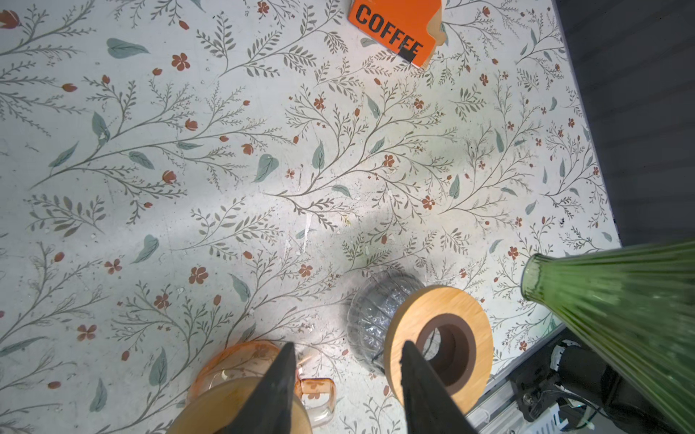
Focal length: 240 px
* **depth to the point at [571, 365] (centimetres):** 35.1
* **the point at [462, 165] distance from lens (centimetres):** 34.9
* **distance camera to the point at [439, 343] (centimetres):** 22.7
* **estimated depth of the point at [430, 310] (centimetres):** 19.6
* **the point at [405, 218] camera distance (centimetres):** 31.6
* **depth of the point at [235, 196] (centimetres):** 25.4
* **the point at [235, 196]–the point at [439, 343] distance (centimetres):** 24.3
